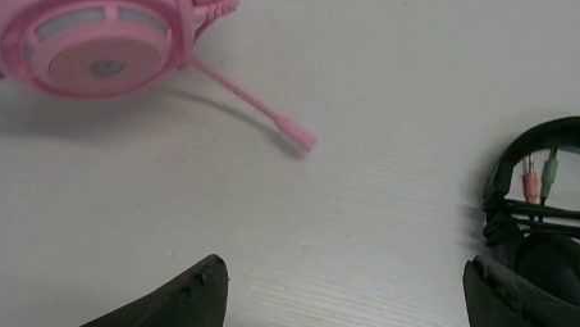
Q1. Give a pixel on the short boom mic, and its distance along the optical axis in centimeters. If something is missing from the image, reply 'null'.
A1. 256,107, 37.4 cm

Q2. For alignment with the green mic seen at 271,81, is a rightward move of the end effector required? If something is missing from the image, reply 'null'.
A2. null

